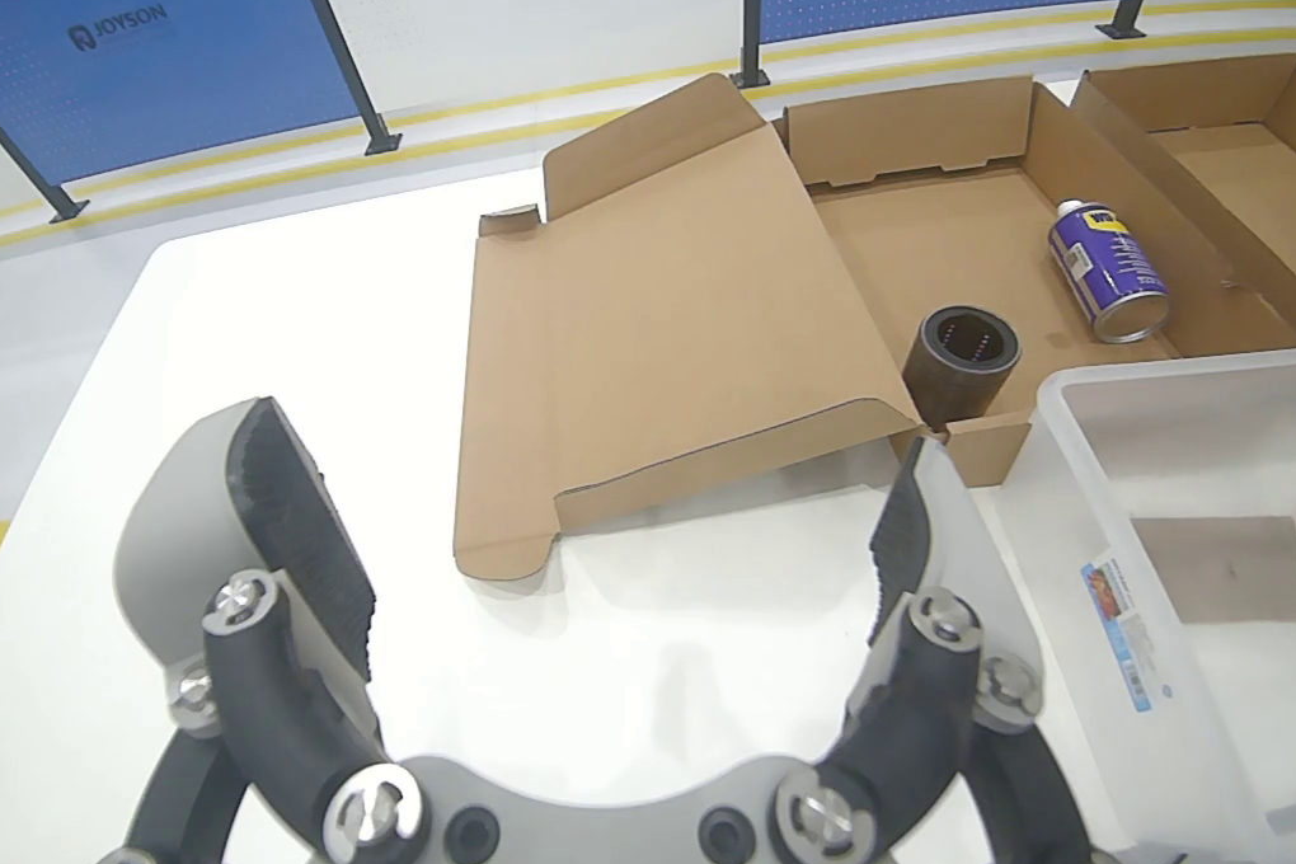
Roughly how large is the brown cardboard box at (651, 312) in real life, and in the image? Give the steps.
Physical size ≈ 26.6 cm
Opposite edges: (467, 383), (831, 243)
Size in the image = √((831 − 467)² + (383 − 243)²) = 390 px
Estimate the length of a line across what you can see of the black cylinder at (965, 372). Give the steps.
Physical size ≈ 4.9 cm
Opposite edges: (915, 341), (997, 392)
Size in the image = √((997 − 915)² + (392 − 341)²) = 97 px
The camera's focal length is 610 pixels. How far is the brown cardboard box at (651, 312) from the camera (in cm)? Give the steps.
Depth = focal length × physical size / size in the image = 610 × 26.6 / 390 = 41.6 cm
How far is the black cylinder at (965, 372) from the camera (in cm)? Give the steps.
Depth = focal length × physical size / size in the image = 610 × 4.9 / 97 = 30.8 cm
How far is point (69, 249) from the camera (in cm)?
235.8
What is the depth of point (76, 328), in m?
1.99
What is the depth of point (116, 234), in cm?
234.9
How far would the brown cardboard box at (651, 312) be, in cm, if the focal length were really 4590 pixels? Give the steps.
Depth = focal length × physical size / size in the image = 4590 × 26.6 / 390 = 313.1 cm
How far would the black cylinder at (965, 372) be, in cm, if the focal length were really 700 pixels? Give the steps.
Depth = focal length × physical size / size in the image = 700 × 4.9 / 97 = 35.4 cm
